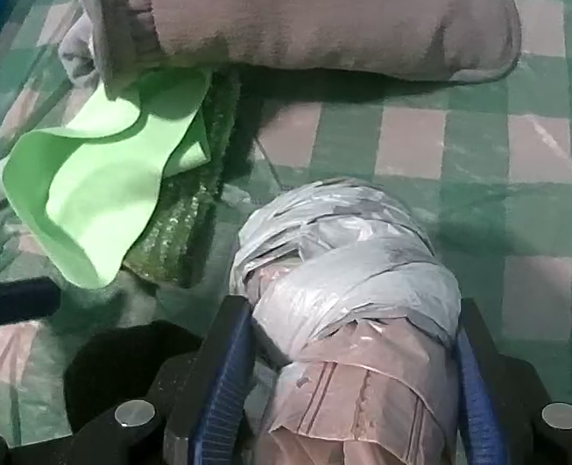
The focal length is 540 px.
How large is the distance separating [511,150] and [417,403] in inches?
6.67

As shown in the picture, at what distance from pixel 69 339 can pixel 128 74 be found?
12.5 centimetres

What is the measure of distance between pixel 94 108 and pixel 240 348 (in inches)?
7.58

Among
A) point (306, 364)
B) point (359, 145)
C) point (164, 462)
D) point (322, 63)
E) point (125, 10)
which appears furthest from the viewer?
point (359, 145)

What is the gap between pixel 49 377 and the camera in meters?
0.23

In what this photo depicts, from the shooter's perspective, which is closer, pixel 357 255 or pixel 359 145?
pixel 357 255

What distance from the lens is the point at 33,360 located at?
0.24m

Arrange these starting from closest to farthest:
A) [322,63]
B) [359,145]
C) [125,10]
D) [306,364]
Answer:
[306,364] < [125,10] < [322,63] < [359,145]

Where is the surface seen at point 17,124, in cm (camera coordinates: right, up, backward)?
(-16.0, 5.9, -28.7)

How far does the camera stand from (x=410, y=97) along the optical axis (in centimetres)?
24.7

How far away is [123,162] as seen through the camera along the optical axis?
243 millimetres

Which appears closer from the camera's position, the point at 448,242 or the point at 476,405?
the point at 476,405

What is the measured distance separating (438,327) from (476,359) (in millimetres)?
13

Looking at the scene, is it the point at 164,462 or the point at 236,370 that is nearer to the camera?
the point at 164,462

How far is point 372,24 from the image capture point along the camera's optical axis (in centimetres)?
21.1

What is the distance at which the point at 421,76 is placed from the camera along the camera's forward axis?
0.763 ft

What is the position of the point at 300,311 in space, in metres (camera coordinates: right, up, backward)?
(0.003, -0.016, -0.112)

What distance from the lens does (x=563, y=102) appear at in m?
0.22

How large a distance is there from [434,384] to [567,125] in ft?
0.58

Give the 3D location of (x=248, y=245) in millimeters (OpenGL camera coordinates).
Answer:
(-9, -3, -134)

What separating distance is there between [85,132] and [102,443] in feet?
0.68

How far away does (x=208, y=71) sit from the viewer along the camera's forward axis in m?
0.24

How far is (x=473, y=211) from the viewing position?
0.22m
